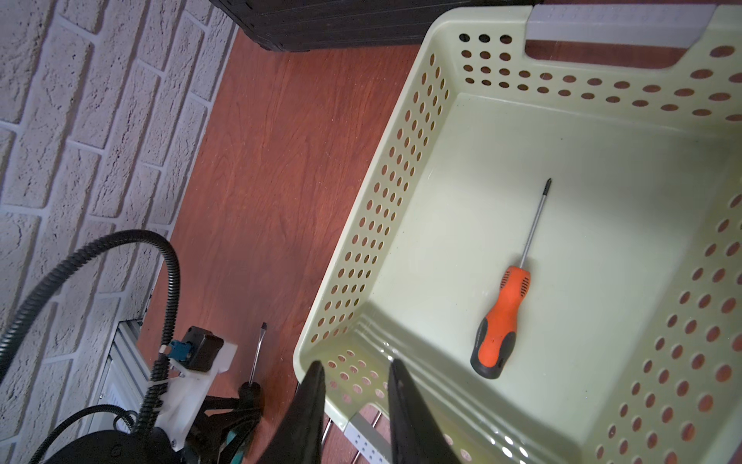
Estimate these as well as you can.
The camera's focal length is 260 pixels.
Should the end effector go left or right so it's aligned with the screwdriver? Answer in JSON.

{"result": "right"}

Robot, how far forward along the gripper's axis is the screwdriver from your fingertips in cm? Answer in JSON.

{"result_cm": 8.1}

